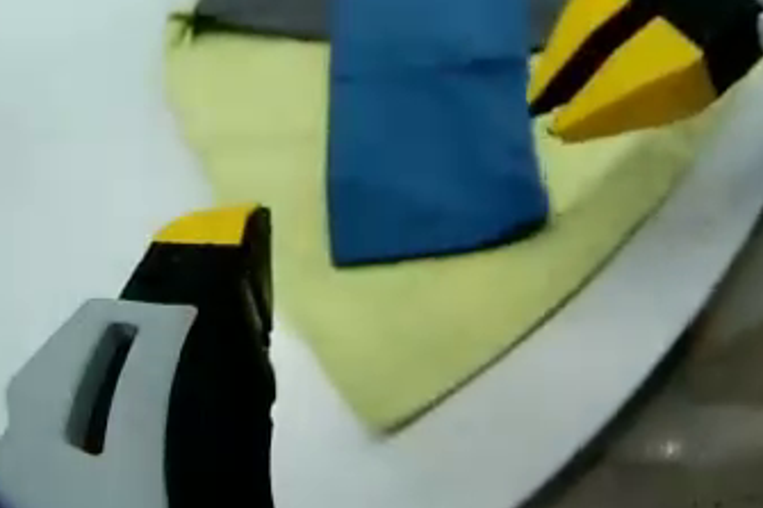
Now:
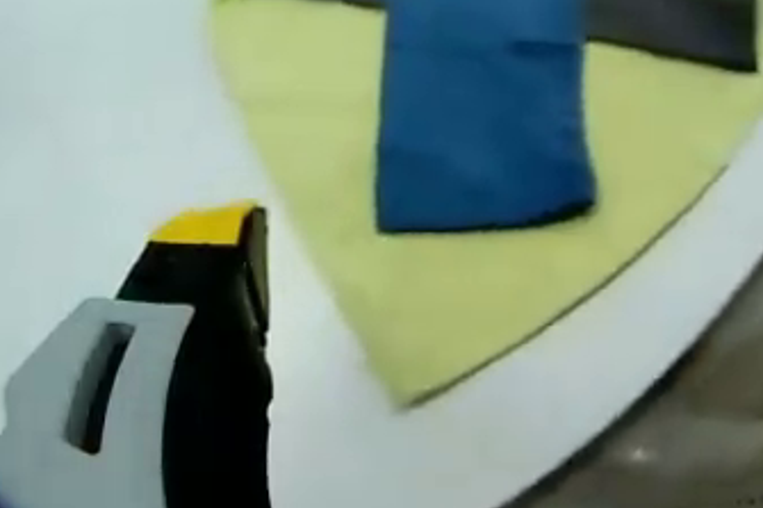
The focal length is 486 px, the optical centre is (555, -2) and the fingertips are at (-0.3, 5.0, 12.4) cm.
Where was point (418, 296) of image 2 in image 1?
[379, 326]
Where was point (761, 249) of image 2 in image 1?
[736, 246]
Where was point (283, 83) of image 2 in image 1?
[235, 124]
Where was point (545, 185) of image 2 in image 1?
[498, 205]
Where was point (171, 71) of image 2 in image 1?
[130, 122]
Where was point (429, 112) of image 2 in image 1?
[378, 141]
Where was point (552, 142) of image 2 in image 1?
[503, 160]
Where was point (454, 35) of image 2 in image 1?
[400, 60]
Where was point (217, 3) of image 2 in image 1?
[168, 50]
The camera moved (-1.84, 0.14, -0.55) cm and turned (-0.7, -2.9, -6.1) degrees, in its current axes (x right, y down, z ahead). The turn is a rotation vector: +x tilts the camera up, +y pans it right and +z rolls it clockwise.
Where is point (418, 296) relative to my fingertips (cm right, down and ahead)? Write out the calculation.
In image 1: (379, 326)
Lens distortion: too large to triangulate
Depth by eye ≈ 14.8 cm
Right of the camera ≈ -5.0 cm
Down from the camera ≈ 10.8 cm
Offset = (right, down, depth) - fingertips = (-5.0, 10.8, 14.8) - (-0.3, 5.0, 12.4) = (-4.7, 5.8, 2.4) cm
If I closed now, would that point be between the fingertips? no
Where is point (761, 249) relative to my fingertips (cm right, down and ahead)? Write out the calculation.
In image 1: (736, 246)
Lens distortion: too large to triangulate
Depth by eye ≈ 18.2 cm
Right of the camera ≈ 9.2 cm
Down from the camera ≈ 11.2 cm
Offset = (right, down, depth) - fingertips = (9.2, 11.2, 18.2) - (-0.3, 5.0, 12.4) = (9.5, 6.2, 5.8) cm
If I closed now, would that point be between the fingertips? no
